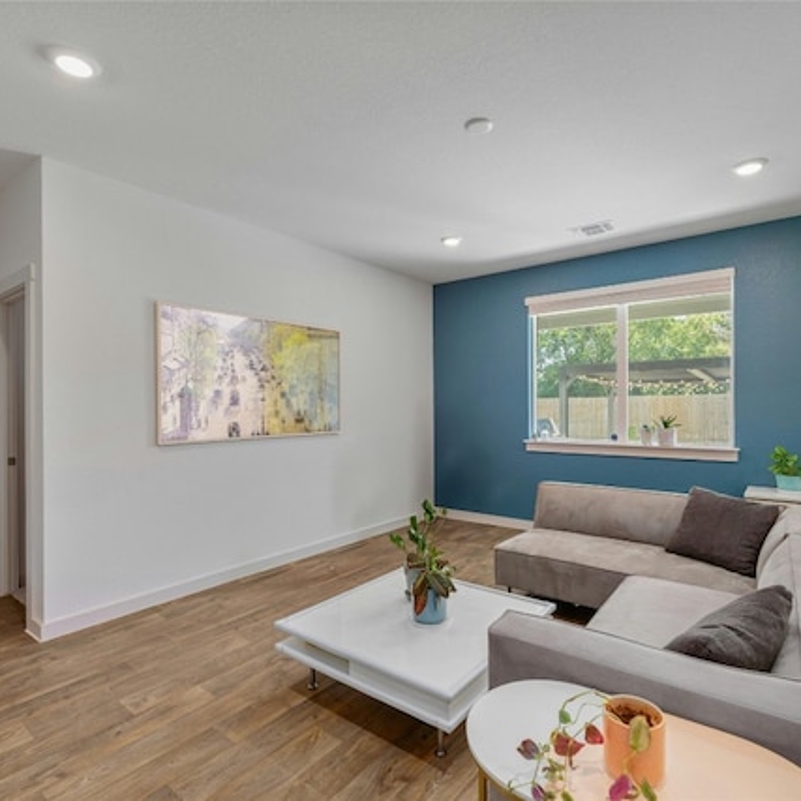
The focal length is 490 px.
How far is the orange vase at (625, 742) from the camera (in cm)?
89.6
